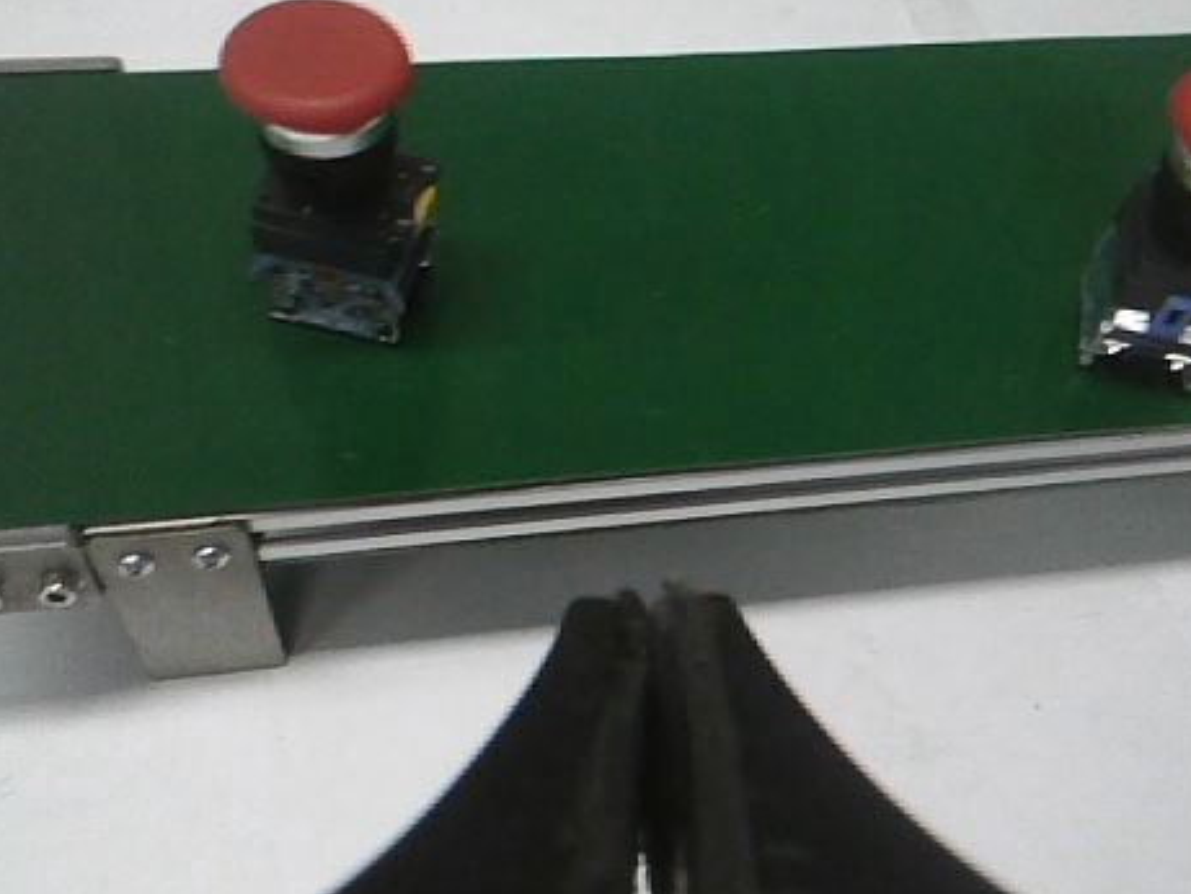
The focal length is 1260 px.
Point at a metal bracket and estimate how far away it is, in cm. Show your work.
Pixel: (184, 587)
Opposite edges: (115, 605), (264, 590)
Apparent span = sqrt((264 - 115)^2 + (605 - 590)^2) = 150 px
Physical span ≈ 3.3 cm
Depth = focal length * physical span / apparent span = 1260 * 3.3 / 150 = 27.7 cm
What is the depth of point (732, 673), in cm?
10.1
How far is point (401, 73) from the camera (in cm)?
25.5
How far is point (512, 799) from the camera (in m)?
0.082
